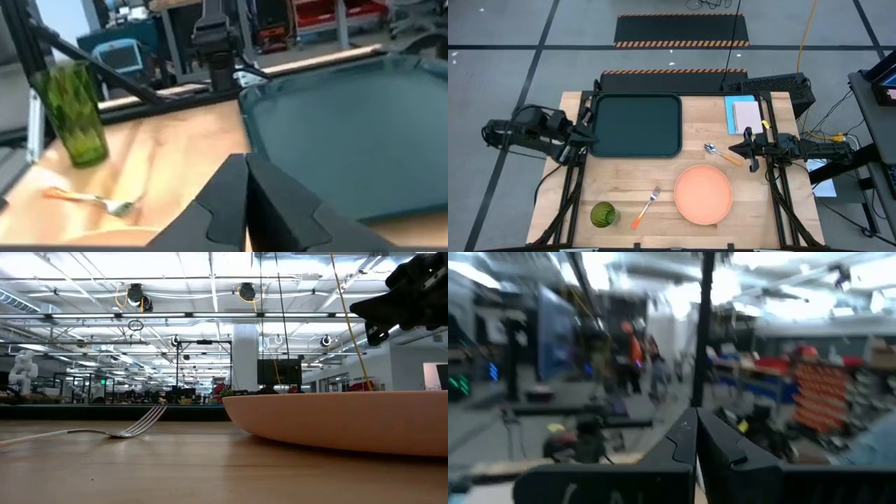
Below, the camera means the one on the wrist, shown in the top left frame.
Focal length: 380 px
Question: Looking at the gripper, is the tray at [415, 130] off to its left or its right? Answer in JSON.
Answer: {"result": "right"}

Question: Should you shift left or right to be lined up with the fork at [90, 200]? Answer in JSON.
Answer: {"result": "left"}

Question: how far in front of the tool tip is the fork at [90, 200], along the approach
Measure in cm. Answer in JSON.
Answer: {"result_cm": 30.7}

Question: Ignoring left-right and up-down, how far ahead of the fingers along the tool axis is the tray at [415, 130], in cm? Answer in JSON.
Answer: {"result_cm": 32.7}

